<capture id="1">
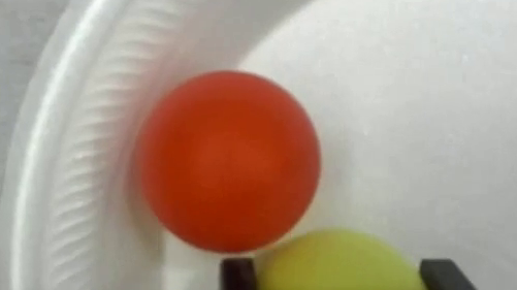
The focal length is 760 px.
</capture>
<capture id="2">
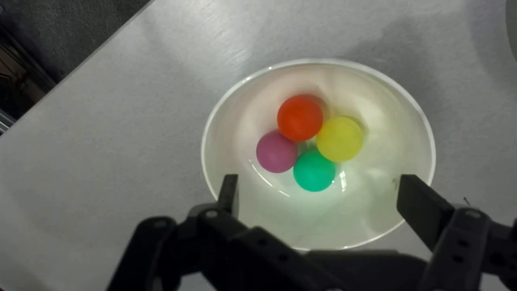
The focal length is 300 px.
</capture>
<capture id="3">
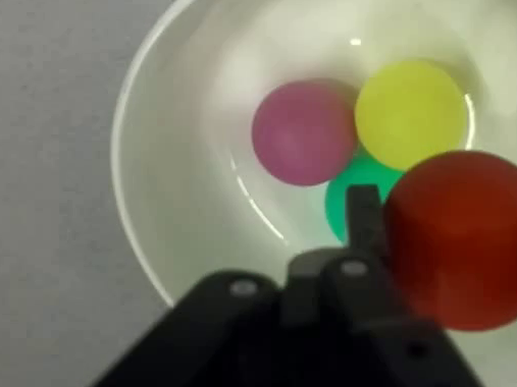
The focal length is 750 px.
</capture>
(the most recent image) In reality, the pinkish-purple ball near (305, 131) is 4 cm wide.
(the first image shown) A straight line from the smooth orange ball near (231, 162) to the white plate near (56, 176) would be 4 cm long.
